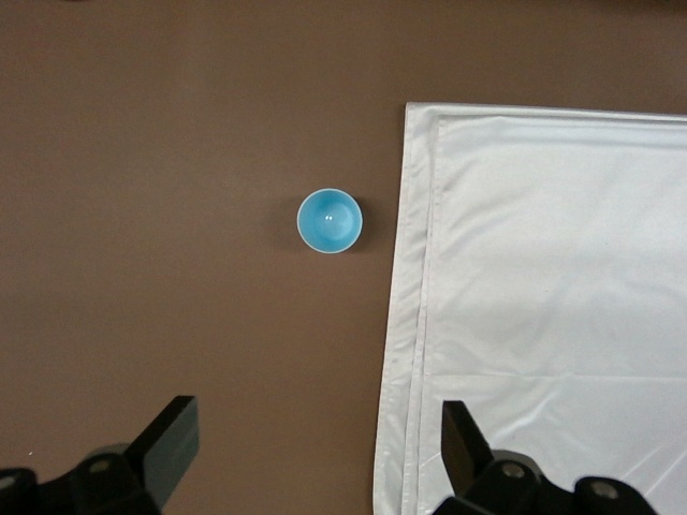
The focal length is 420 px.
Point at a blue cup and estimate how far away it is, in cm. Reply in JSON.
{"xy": [330, 215], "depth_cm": 57.3}
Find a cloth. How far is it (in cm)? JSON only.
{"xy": [538, 305], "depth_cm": 57.1}
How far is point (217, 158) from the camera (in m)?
0.574
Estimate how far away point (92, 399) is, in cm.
60.6
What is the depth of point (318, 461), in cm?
60.4
